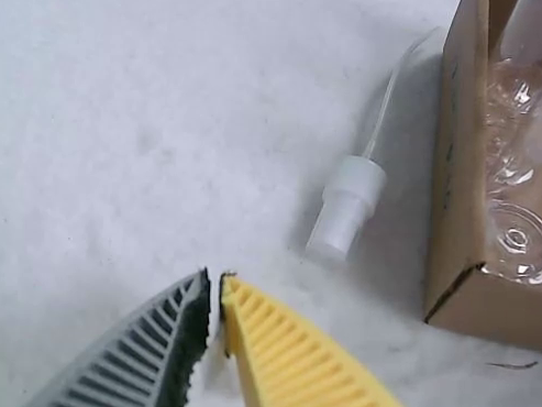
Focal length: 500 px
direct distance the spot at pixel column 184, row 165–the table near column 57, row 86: 0.085 m.
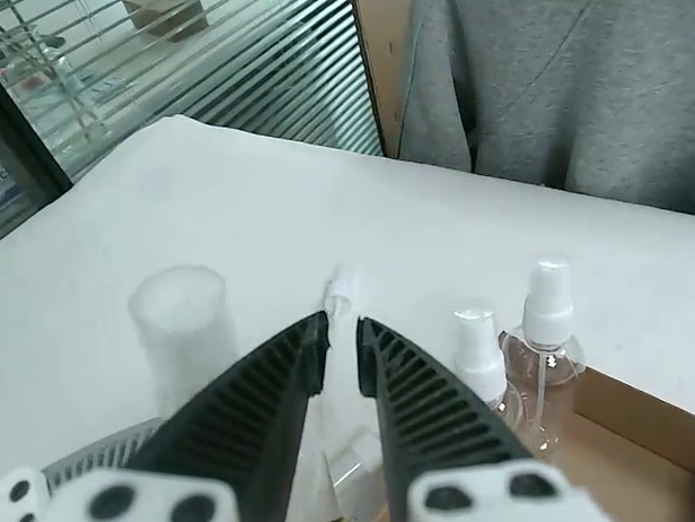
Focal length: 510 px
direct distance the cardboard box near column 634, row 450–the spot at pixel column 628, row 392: 0.045 m.
